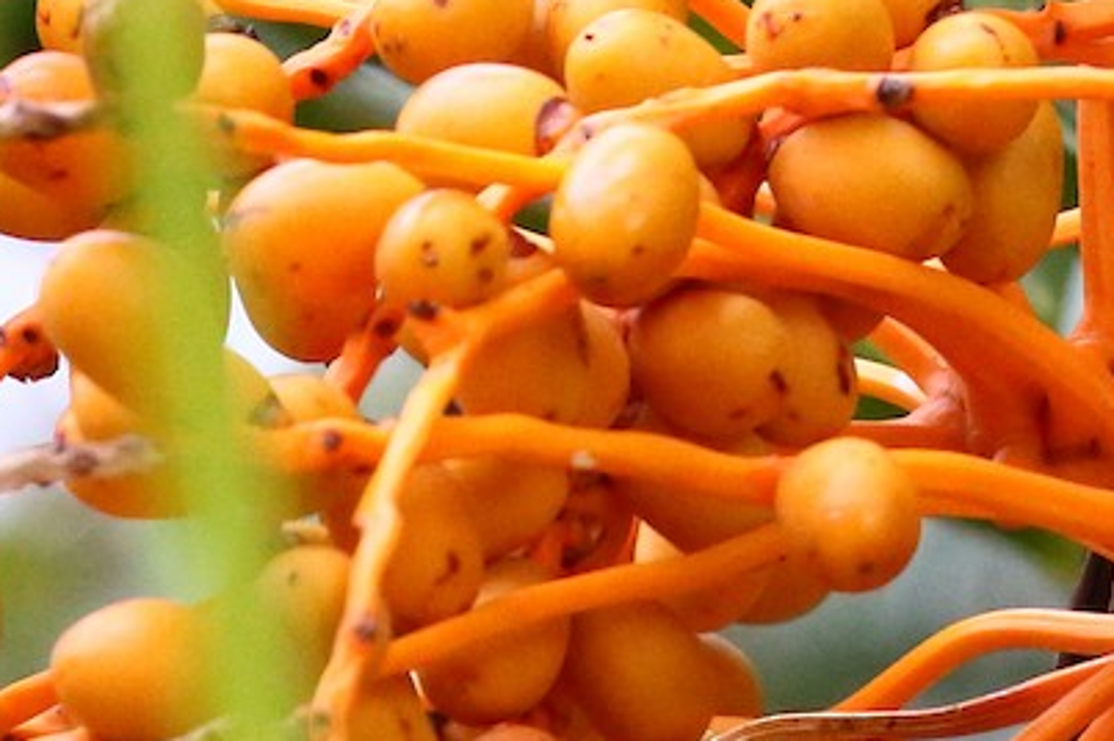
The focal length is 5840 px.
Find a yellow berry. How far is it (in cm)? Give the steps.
Location: (742, 366)
Opposite edges: (631, 344), (852, 385)
Span in the image = √((852 - 631)² + (385 - 344)²) = 225 px
True span ≈ 2.8 cm
Depth = focal length × true span / span in the image = 5840 × 2.8 / 225 = 72.7 cm
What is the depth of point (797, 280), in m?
0.75
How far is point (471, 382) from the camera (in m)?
0.73
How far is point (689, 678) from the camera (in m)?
0.75
